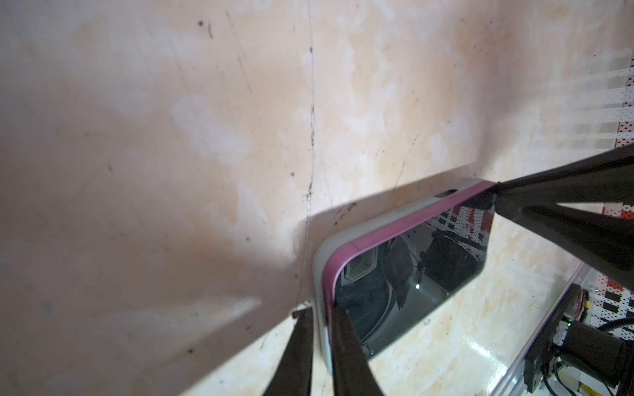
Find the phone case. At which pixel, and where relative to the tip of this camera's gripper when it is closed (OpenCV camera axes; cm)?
(319, 274), offset (0.0, -1.9, 0.2)

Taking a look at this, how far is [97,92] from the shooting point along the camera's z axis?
5.9cm

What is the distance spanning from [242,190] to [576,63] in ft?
1.195

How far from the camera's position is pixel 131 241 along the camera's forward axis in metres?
0.069

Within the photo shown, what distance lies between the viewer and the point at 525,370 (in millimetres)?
325

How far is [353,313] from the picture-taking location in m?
0.102

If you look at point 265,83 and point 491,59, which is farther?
point 491,59

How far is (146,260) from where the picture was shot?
0.234 feet

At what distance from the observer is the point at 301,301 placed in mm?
105

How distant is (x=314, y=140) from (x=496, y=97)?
0.154 metres

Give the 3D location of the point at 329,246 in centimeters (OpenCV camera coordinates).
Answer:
(0.4, 2.1, 10.0)

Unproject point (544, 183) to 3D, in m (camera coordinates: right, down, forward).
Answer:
(0.129, -0.006, 0.129)

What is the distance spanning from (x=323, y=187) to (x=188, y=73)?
61 millimetres

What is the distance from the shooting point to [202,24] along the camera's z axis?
68 millimetres

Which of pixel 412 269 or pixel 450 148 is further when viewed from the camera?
pixel 450 148

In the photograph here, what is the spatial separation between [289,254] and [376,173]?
0.057m

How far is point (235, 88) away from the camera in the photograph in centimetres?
7.6

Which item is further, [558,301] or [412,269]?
[558,301]
